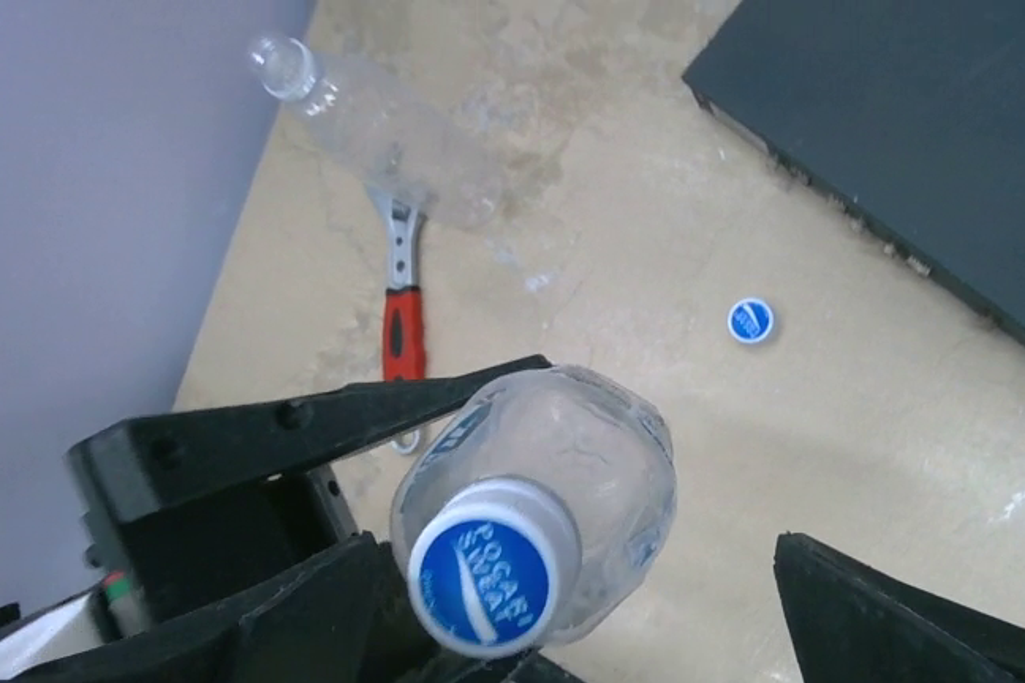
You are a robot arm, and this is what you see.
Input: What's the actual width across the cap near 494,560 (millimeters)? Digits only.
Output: 28
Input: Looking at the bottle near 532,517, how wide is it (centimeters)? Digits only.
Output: 6.0
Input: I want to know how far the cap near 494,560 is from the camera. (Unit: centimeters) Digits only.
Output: 12.3
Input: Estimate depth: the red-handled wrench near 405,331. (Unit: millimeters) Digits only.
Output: 546
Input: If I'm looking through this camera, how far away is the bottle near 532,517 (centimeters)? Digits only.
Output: 12.5
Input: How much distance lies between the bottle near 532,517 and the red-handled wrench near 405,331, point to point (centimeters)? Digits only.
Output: 44.7
